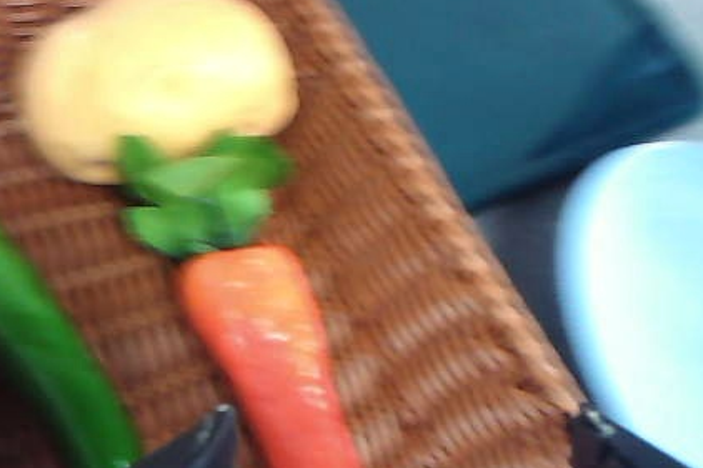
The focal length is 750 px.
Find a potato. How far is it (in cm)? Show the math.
Position in the image: (162, 69)
Edge pixels: (20, 115), (280, 34)
Span in the image = sqrt((280 - 20)^2 + (115 - 34)^2) = 272 px
Physical span: about 9.0 cm
Distance from the camera = focal length * physical span / span in the image = 750 * 9.0 / 272 = 24.8 cm
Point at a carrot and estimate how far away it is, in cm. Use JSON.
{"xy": [290, 418], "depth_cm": 23.6}
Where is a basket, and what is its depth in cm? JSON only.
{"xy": [427, 330], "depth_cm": 27.3}
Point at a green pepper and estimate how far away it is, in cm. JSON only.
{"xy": [12, 318], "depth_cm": 22.0}
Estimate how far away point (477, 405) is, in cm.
26.5
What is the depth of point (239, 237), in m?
0.254
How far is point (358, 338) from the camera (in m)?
0.289
